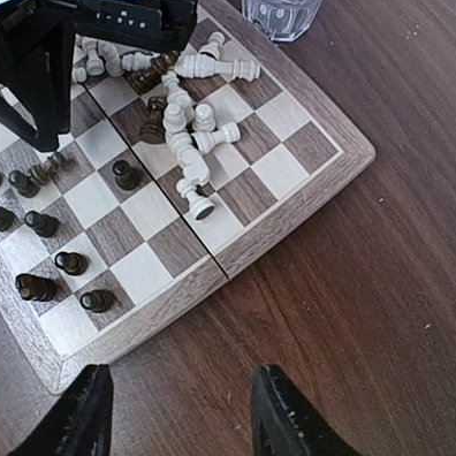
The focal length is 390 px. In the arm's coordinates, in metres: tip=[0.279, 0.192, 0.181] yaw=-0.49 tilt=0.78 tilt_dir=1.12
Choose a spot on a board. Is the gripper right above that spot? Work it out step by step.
Board: at (298, 151)
Going straight down, the gripper lands at: (191, 344)
Error right in the picture ≈ 0.079 m
Error up in the picture ≈ 0.128 m
Picture right, in the arm's axes = (cos(yaw), sin(yaw)) = (cos(-0.49), sin(-0.49)) = (0.882, -0.471)
Picture up, in the arm's axes = (-sin(yaw), cos(yaw)) = (0.471, 0.882)
Move = error right × picture right + error up × picture up = 0.079 × (0.882, -0.471) + 0.128 × (0.471, 0.882) = (0.130, 0.076) m
Target = tip + move = (0.279, 0.192) + (0.130, 0.076) = (0.409, 0.268) m
Distance to move = √(0.130² + 0.076²) = 0.151 m
Lined up (within 0.02 m)? 0.151 ≥ 0.02, so no
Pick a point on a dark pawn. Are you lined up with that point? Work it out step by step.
Dark pawn: at (45, 225)
Going straight down, the gripper lands at: (191, 344)
Error right in the picture ≈ -0.093 m
Error up in the picture ≈ 0.077 m
Picture right, in the arm's axes = (cos(yaw), sin(yaw)) = (cos(-0.49), sin(-0.49)) = (0.882, -0.471)
Picture up, in the arm's axes = (-sin(yaw), cos(yaw)) = (0.471, 0.882)
Move = error right × picture right + error up × picture up = -0.093 × (0.882, -0.471) + 0.077 × (0.471, 0.882) = (-0.046, 0.112) m
Target = tip + move = (0.279, 0.192) + (-0.046, 0.112) = (0.233, 0.304) m
Distance to move = √((-0.046)² + 0.112²) = 0.121 m
Lined up (within 0.02 m)? 0.121 ≥ 0.02, so no
